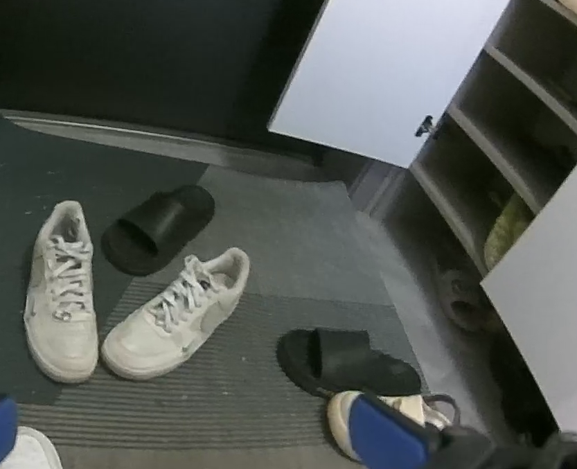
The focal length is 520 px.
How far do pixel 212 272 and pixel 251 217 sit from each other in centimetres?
29.0

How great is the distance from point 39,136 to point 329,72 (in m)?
0.601

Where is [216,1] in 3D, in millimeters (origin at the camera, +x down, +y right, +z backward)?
(-489, -132, -998)

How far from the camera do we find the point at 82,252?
0.681m

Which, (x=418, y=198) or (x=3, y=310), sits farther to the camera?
(x=418, y=198)

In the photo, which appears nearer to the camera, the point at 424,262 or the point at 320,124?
the point at 320,124

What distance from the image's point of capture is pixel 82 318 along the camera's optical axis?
0.646 meters

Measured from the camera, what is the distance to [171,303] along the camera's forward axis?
2.339 ft

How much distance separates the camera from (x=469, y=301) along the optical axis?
3.832 feet

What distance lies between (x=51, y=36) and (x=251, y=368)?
761 mm

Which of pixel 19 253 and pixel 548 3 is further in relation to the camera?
pixel 548 3

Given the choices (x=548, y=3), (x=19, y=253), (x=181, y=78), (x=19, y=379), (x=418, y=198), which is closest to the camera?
(x=19, y=379)

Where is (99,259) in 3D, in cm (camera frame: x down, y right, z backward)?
(3.9, -31.2, -81.4)

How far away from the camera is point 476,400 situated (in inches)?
39.29

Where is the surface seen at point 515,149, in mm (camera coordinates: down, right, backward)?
(-194, 517, -1076)

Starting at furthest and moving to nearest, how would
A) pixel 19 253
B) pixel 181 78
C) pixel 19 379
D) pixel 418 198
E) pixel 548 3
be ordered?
pixel 418 198 > pixel 181 78 > pixel 548 3 > pixel 19 253 > pixel 19 379

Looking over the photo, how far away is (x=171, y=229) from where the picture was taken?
34.33 inches

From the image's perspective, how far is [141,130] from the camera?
1.142 m

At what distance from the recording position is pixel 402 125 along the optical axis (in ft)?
3.677

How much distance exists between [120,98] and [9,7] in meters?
0.326

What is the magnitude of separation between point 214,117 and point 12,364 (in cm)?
77.0

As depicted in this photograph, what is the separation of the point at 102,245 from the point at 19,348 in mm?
257

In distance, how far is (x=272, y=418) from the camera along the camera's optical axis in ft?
2.440
